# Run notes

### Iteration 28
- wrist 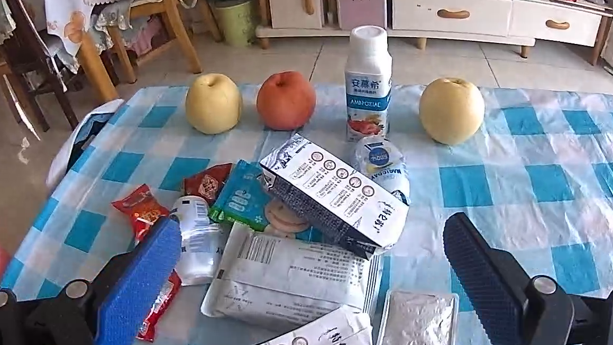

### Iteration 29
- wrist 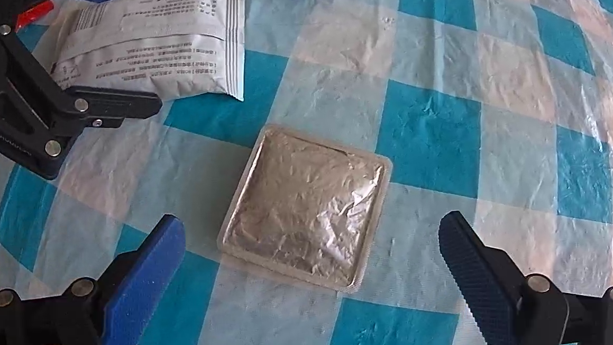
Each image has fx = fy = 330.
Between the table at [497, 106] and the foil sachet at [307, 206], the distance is 122 millimetres.
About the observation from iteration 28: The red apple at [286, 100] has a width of 76 millimetres.
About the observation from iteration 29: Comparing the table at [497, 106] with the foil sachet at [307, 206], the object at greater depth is the table.
